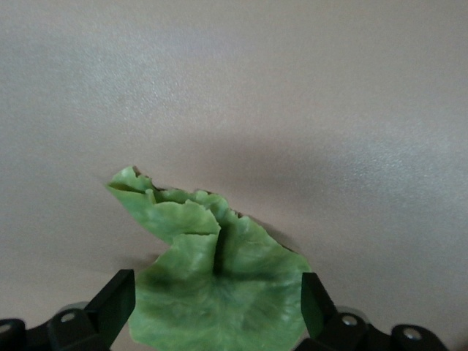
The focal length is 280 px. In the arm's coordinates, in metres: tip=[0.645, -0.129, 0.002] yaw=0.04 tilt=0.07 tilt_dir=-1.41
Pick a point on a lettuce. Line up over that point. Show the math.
Lettuce: at (213, 292)
Going straight down, the gripper lands at: (218, 284)
Gap right in the image: about -0.003 m
Gap up in the image: about -0.005 m
Image right, in the arm's axes = (cos(yaw), sin(yaw)) = (cos(0.04), sin(0.04)) = (0.999, 0.040)
Image up, in the arm's axes = (-sin(yaw), cos(yaw)) = (-0.040, 0.999)
Move = gap right * image right + gap up * image up = -0.003 * (0.999, 0.040) + (-0.005) * (-0.040, 0.999) = (-0.003, -0.005) m
New position = tip + move = (0.645, -0.129) + (-0.003, -0.005) = (0.642, -0.134) m
Distance to move = sqrt((-0.003)^2 + (-0.005)^2) = 0.006 m
Lined up before moving (within 0.02 m)? 0.006 < 0.02, so yes
